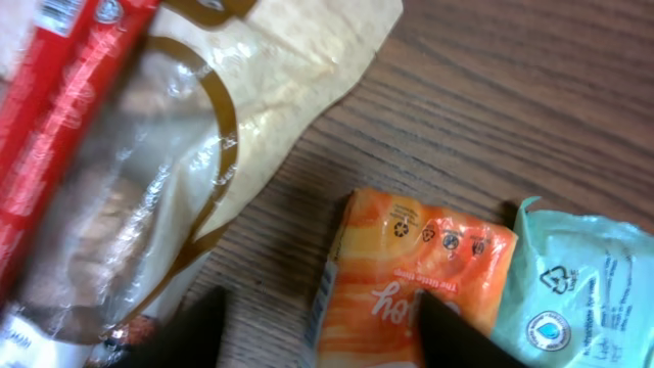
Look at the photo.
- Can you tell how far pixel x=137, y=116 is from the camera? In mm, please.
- 104mm or so.
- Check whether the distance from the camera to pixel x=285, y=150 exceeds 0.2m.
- no
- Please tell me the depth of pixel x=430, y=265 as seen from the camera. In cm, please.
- Its depth is about 10cm.
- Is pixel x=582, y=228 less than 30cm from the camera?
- yes
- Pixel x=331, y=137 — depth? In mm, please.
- Approximately 130mm.
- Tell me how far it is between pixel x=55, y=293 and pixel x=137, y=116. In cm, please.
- It's about 6cm.
